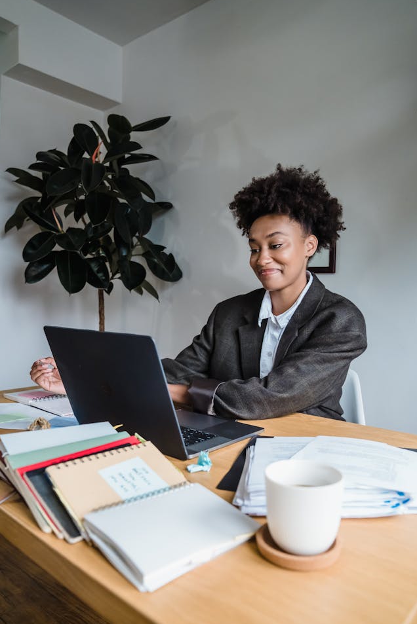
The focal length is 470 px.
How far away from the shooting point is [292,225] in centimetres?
159

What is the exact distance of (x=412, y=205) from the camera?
2075 millimetres

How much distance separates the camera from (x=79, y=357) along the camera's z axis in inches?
37.1

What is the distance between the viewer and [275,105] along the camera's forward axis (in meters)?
2.58

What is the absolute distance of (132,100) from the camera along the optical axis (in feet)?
11.3

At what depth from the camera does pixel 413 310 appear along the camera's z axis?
208 cm

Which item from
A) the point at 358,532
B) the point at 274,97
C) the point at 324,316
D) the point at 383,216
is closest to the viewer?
the point at 358,532

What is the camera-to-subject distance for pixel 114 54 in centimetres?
346

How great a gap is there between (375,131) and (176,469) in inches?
78.9

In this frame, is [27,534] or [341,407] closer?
[27,534]

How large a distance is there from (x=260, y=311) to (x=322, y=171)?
1.07 metres

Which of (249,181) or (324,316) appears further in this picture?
(249,181)

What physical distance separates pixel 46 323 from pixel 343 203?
220 cm

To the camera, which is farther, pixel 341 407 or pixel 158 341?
pixel 158 341

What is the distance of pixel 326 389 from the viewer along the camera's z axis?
134 cm

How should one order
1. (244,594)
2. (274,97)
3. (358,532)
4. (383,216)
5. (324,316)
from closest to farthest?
(244,594), (358,532), (324,316), (383,216), (274,97)

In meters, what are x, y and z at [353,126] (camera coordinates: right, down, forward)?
(0.69, -0.89, 2.26)

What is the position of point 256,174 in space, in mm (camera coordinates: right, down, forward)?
(268, -774, 2665)

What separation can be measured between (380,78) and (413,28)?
0.73 ft

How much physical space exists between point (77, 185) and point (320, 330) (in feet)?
5.71

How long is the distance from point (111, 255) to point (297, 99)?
1375mm

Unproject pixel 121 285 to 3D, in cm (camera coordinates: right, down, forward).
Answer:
(-65, -20, 355)

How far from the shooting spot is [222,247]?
112 inches
